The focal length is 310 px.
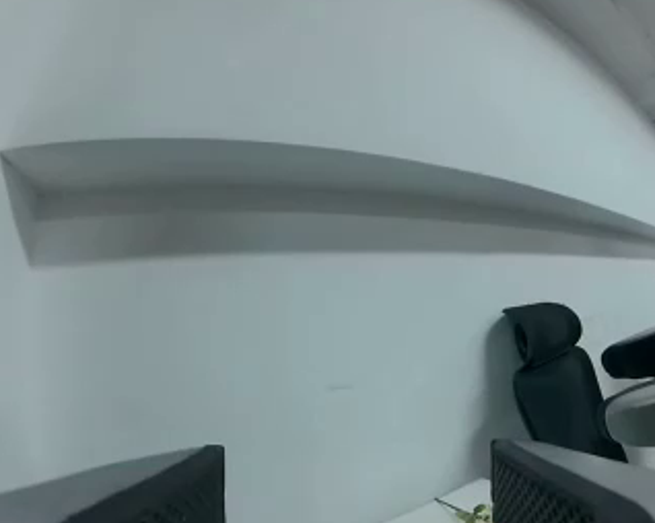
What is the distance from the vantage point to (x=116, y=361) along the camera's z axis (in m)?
0.48

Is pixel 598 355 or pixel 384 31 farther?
pixel 598 355

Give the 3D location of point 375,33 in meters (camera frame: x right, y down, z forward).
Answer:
(0.114, -0.601, 0.725)

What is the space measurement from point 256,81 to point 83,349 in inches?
22.72

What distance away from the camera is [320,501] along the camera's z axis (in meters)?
0.49

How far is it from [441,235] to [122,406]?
810 millimetres

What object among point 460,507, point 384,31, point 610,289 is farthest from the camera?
point 610,289

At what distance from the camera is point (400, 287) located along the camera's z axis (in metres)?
0.71

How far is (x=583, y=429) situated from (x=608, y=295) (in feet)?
2.55

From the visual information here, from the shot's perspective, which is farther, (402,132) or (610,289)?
(610,289)

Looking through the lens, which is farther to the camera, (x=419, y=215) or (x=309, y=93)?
(x=419, y=215)

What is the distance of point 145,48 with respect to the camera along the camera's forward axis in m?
0.50

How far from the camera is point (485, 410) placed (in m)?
0.68

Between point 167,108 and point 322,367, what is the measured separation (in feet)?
1.80

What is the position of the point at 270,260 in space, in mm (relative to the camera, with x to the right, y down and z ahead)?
(-114, -3, 627)

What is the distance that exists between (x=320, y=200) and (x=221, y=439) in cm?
53.0

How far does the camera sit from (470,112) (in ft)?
2.47

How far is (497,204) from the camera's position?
0.87 metres

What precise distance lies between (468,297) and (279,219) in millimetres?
520

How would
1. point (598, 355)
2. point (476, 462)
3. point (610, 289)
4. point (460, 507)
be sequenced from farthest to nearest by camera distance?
point (610, 289) > point (598, 355) > point (476, 462) > point (460, 507)

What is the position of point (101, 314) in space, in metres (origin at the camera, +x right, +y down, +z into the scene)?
(-0.410, 0.086, 0.499)

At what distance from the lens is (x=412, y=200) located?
31.29 inches

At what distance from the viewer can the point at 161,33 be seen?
0.52 m
